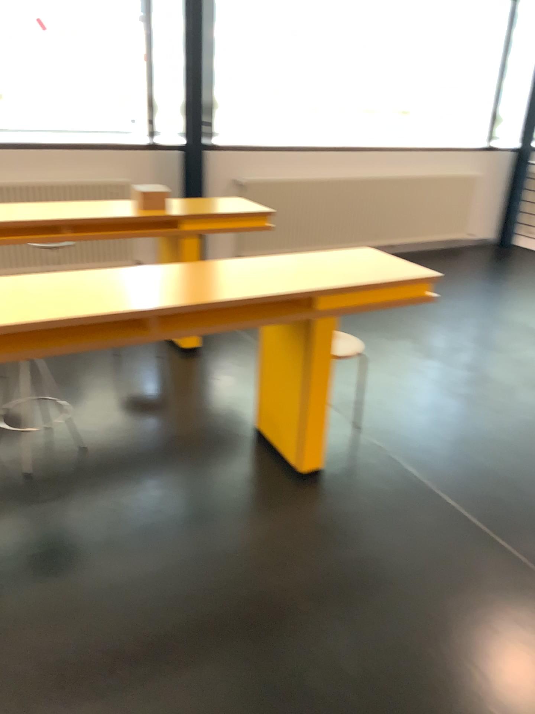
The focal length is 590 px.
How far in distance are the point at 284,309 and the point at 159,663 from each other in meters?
1.22

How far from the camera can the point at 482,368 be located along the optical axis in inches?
153

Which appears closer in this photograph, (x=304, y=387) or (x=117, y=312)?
(x=117, y=312)

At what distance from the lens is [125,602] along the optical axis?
193 cm

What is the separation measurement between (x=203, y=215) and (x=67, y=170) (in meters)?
1.80

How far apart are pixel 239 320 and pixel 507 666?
139 cm

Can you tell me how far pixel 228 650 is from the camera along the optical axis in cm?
179

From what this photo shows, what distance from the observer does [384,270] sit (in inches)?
101

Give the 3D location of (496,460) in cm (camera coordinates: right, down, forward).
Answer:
(111, 54, 286)

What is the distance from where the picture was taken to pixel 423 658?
5.91 ft

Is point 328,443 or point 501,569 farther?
point 328,443

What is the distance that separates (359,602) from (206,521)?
0.67 metres

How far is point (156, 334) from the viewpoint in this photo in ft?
6.52

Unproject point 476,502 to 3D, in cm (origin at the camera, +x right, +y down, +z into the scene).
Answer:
(91, 66, 254)

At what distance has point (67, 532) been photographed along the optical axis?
2.22 meters

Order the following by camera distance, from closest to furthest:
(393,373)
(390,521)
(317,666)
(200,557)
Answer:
(317,666) → (200,557) → (390,521) → (393,373)

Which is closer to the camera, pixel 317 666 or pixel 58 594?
pixel 317 666

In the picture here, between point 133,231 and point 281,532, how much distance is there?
6.12ft

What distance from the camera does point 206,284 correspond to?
2.21m

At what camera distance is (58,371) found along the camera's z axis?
3400 mm

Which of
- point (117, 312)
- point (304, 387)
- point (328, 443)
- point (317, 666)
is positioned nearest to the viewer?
point (317, 666)

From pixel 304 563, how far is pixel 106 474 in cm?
96

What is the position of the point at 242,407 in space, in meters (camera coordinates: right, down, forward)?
(-0.13, 0.32, 3.21)
